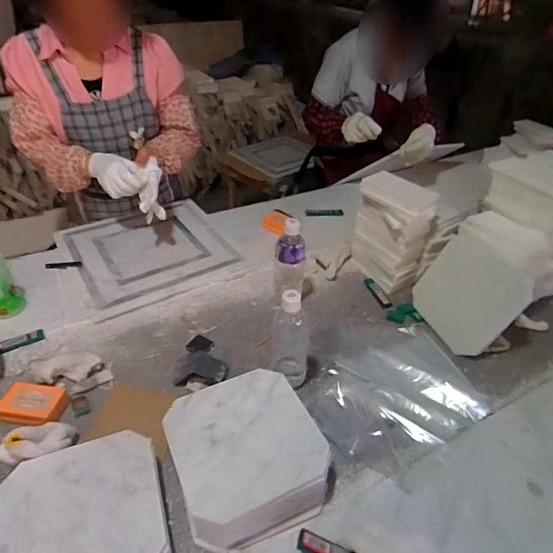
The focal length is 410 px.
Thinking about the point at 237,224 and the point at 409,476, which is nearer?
the point at 409,476

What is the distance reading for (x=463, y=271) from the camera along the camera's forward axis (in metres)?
0.869

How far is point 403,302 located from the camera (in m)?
0.949

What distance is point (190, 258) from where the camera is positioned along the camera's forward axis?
1.056 meters

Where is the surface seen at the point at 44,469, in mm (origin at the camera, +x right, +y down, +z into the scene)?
(-320, 266, 567)

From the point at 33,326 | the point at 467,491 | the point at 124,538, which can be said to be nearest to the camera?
the point at 124,538

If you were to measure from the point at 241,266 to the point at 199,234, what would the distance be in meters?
0.180

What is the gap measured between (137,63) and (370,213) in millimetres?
725

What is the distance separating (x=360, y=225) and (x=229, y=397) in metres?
0.550

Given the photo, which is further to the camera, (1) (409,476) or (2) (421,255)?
(2) (421,255)

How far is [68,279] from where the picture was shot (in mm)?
977

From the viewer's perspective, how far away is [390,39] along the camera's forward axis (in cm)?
144.9

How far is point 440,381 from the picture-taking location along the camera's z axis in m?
0.745

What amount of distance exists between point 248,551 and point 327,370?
341 mm

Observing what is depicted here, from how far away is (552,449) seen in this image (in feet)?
2.201

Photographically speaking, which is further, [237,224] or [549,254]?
[237,224]

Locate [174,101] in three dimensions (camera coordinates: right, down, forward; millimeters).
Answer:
(-285, -489, 1152)

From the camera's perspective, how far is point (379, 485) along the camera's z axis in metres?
0.617

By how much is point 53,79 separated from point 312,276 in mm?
813

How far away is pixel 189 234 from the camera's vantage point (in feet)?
3.718

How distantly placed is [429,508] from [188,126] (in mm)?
1072

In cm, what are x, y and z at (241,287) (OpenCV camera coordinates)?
(-8.7, 2.6, 101.3)

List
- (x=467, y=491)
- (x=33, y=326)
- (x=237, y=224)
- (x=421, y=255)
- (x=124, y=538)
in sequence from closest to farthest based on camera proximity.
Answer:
(x=124, y=538) → (x=467, y=491) → (x=33, y=326) → (x=421, y=255) → (x=237, y=224)
